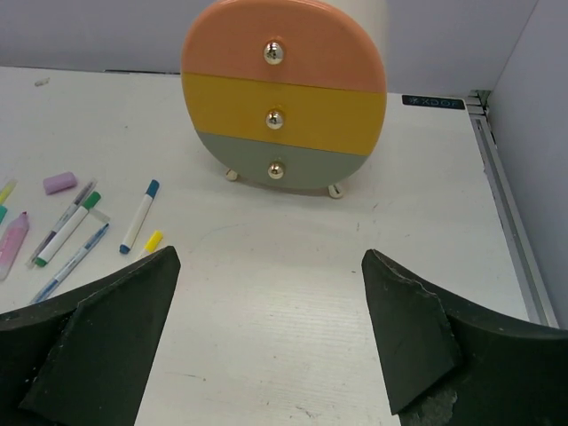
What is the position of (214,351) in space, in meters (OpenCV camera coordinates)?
(-0.073, 0.139, 0.362)

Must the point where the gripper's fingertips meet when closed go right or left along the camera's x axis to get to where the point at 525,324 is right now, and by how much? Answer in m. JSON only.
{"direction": "right", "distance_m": 0.058}

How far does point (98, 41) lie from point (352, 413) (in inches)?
32.09

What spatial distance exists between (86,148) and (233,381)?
0.45 metres

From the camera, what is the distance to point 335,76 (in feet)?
1.11

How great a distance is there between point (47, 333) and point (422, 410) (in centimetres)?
8.9

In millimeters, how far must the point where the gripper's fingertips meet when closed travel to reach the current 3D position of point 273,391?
241

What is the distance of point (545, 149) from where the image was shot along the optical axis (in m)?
0.48

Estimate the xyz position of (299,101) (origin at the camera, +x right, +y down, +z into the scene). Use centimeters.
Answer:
(1.6, -12.4, 36.9)

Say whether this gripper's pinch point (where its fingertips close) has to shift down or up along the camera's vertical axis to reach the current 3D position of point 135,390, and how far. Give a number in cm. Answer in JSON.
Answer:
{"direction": "down", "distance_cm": 3.8}

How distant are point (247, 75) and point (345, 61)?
0.334 feet

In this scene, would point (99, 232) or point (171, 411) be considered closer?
point (171, 411)

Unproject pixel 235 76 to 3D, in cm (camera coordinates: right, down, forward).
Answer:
(-5.1, -14.9, 36.4)

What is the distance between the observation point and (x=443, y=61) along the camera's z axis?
63.6cm

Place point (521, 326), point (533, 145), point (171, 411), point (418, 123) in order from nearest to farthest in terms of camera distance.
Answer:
point (521, 326) → point (171, 411) → point (533, 145) → point (418, 123)

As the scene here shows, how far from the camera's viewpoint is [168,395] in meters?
0.34

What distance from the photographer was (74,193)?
1.661 ft

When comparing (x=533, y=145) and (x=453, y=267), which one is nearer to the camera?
(x=453, y=267)

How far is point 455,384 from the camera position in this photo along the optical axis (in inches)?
2.81

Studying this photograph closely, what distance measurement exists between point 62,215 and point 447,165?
1.863ft

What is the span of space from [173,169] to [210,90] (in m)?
0.19

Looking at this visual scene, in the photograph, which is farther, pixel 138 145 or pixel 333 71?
pixel 138 145

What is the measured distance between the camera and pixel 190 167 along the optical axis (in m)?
0.54

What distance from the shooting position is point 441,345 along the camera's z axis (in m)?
0.08

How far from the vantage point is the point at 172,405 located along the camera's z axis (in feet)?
1.08

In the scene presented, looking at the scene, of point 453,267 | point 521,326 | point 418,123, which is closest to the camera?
point 521,326

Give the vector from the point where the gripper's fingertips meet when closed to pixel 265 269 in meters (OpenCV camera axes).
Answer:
(-0.016, 0.045, 0.273)
